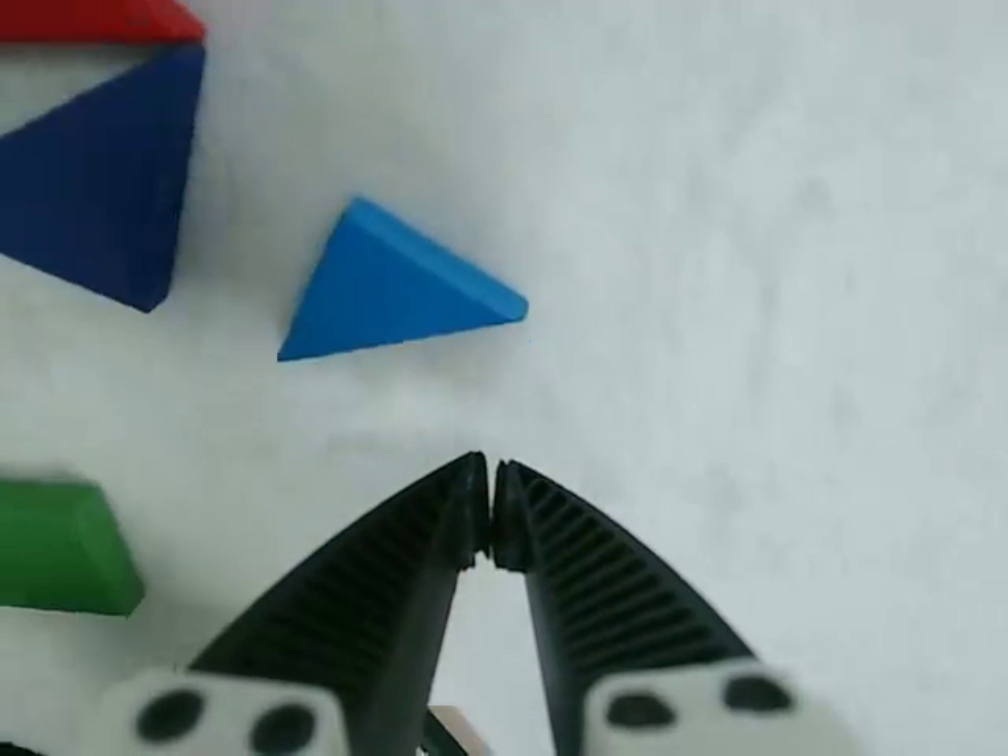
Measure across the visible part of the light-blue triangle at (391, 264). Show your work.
Real span ≈ 2.4 cm
Edge pixels: (381, 207), (404, 340)
Span in pixels = sqrt((404 - 381)^2 + (340 - 207)^2) = 135 px
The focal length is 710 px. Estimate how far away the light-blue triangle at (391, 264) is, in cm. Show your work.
Depth = focal length * real span / span in pixels = 710 * 2.4 / 135 = 12.6 cm
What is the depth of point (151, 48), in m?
0.114
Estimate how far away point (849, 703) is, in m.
0.174
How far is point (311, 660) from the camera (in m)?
0.085
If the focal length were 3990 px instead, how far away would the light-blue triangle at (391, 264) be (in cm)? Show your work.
Depth = focal length * real span / span in pixels = 3990 * 2.4 / 135 = 70.9 cm
